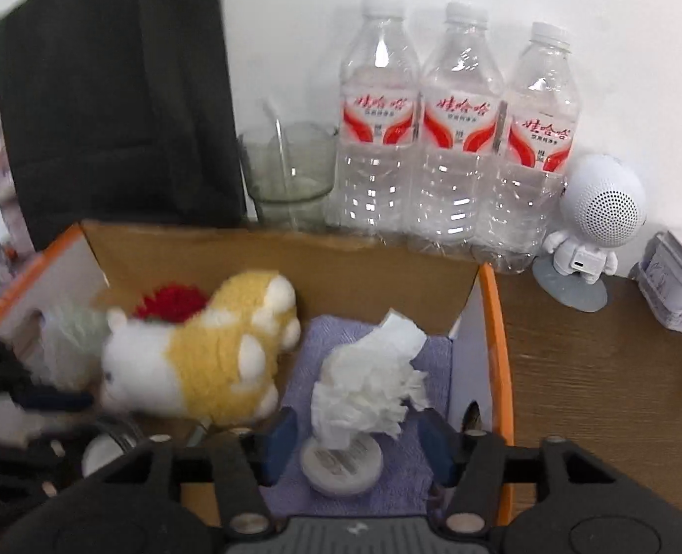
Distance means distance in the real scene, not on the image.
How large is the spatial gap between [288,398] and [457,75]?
25.2 cm

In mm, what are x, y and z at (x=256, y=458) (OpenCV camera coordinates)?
(-22, 45, 82)

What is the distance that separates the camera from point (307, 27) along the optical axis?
0.264m

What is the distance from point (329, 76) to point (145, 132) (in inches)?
6.26

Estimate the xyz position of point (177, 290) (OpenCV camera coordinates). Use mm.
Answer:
(-105, 6, 220)

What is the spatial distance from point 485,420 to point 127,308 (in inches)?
10.99

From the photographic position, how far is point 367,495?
15.3 centimetres

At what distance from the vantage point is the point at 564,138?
0.734 feet

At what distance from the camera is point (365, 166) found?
0.281m

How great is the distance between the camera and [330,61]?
0.281m

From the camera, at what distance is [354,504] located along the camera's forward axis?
0.150 metres

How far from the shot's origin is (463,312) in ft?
0.713

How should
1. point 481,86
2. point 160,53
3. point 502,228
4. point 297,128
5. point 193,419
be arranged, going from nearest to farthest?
point 193,419, point 160,53, point 481,86, point 502,228, point 297,128

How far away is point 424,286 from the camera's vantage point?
0.722 feet

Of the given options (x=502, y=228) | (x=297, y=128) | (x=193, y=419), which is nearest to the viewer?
(x=193, y=419)

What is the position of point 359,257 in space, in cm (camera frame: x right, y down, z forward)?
(1.1, -1.2, 21.9)

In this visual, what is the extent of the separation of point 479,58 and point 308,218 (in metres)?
0.193

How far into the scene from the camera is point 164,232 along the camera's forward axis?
0.244 meters

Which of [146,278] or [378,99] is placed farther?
[146,278]

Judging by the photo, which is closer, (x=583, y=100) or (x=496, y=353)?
(x=496, y=353)

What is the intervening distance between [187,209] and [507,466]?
0.924ft

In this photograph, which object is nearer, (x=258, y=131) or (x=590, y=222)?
(x=590, y=222)

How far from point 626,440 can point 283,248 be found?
0.265 meters
